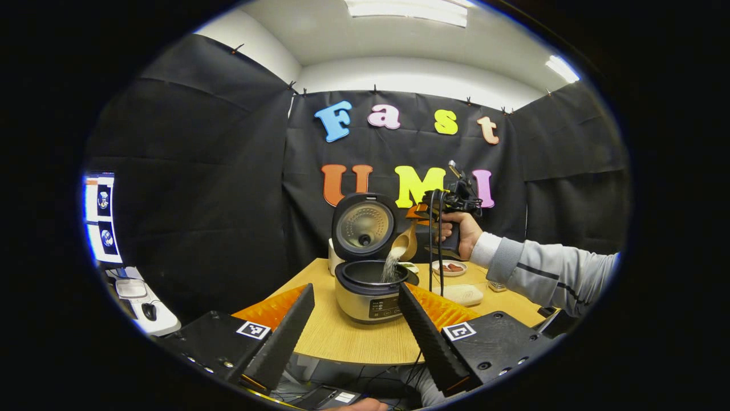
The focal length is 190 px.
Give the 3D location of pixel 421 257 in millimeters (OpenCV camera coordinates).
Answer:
(362, 357, 1065)

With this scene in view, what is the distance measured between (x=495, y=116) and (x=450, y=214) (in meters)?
1.346

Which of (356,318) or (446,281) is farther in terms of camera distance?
(446,281)

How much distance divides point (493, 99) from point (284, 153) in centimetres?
185.9

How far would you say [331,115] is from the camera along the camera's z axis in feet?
3.563

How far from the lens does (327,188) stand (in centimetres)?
106.7

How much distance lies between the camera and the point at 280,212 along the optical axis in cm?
104.0

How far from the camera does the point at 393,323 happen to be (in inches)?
15.74

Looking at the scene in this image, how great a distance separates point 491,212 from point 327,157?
1.161 metres

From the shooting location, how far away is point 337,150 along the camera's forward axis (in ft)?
3.554

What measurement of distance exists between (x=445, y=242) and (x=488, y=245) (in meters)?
0.117

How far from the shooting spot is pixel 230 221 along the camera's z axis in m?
0.716

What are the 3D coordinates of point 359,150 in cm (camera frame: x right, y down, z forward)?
(-2.8, -39.9, 108.1)

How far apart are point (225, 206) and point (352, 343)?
2.712 ft

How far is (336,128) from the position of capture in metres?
1.087

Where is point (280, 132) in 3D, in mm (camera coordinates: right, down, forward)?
(-534, -546, 990)

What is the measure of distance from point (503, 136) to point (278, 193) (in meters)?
1.690

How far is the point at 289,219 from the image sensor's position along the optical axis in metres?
1.076

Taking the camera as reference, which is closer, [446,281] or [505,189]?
[446,281]

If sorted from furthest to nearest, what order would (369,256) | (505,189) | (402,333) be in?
(505,189) > (369,256) > (402,333)

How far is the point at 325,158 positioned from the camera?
1.083 metres

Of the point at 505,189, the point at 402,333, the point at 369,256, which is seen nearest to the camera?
the point at 402,333

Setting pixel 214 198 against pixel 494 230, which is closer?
pixel 214 198
